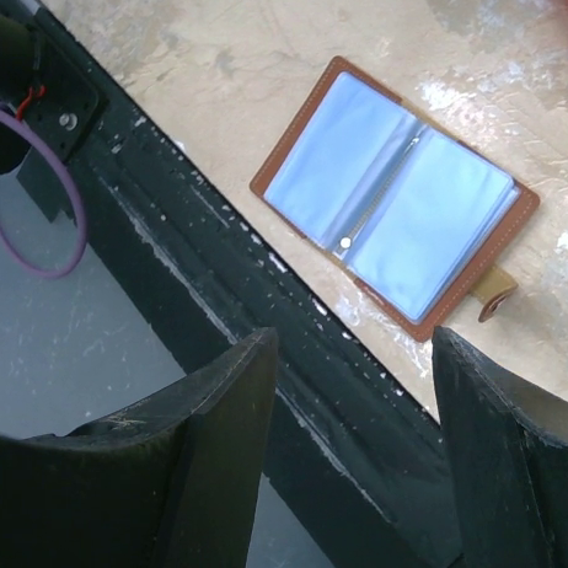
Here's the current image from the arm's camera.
Find the left/right offset of the brown bifold card holder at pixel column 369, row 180 relative to the tips of the gripper. (in millimeters) Number only. Positive means right.

9

Camera distance of the brown bifold card holder? (in millimeters) Number only.

284

